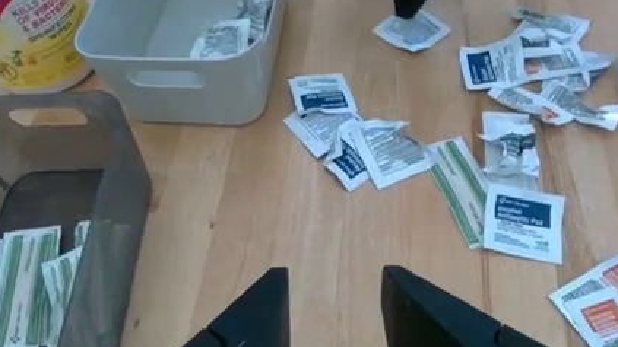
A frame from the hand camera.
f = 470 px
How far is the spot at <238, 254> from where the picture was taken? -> It's about 32.9 centimetres away.
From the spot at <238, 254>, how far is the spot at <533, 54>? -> About 29.4 centimetres, straight-line.
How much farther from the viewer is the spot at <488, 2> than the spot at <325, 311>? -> Roughly 15.1 centimetres.
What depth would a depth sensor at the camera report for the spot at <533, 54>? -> It's roughly 40.7 centimetres from the lens.
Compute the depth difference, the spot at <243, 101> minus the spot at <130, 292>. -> The spot at <243, 101> is farther by 5.3 centimetres.
